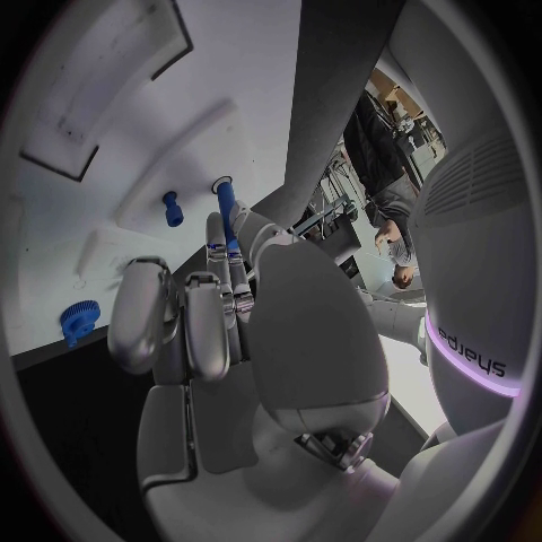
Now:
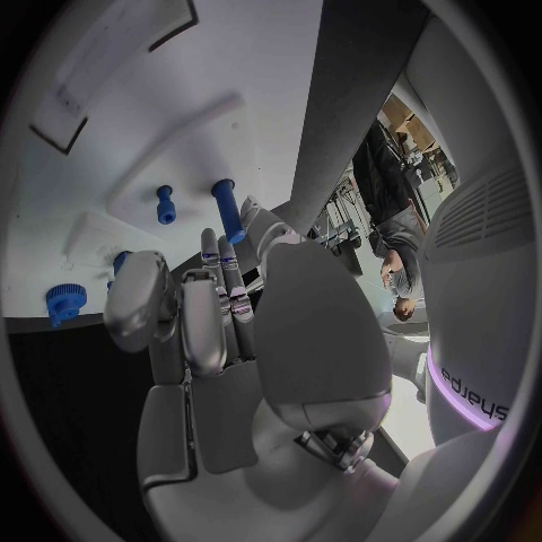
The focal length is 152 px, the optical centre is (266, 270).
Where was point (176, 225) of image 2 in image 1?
[184, 225]
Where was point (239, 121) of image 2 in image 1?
[233, 123]
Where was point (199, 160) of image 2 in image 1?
[199, 164]
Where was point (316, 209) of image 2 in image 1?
[310, 188]
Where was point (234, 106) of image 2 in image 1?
[227, 112]
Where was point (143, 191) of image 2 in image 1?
[150, 200]
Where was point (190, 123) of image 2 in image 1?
[189, 133]
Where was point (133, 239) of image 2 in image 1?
[143, 246]
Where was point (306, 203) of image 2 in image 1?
[300, 185]
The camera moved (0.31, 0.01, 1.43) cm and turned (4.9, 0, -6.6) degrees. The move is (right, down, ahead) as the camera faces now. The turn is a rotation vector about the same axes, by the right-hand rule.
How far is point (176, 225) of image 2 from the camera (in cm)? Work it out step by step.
In image 1: (184, 225)
Lens distortion: too large to triangulate
Depth by eye ≈ 13.7 cm
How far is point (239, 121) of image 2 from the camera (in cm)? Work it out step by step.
In image 1: (233, 123)
Lens distortion: too large to triangulate
Depth by eye ≈ 8.1 cm
